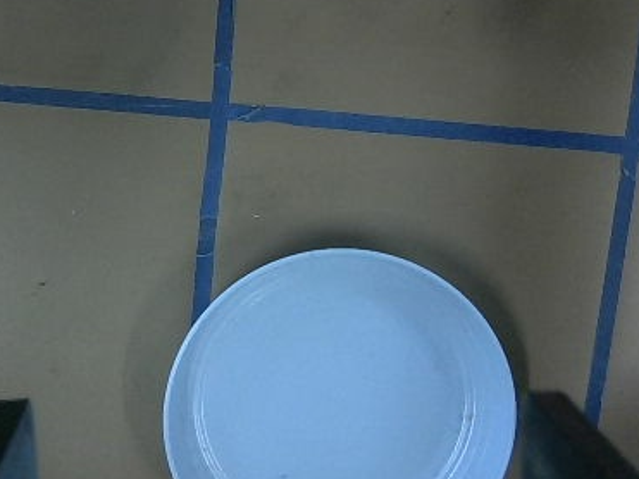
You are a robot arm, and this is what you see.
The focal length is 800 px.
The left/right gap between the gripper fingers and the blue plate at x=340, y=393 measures 2.4 in to the right.
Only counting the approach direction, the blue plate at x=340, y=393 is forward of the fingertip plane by 11.8 in.
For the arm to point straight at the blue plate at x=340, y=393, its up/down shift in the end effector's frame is 5.3 in down.
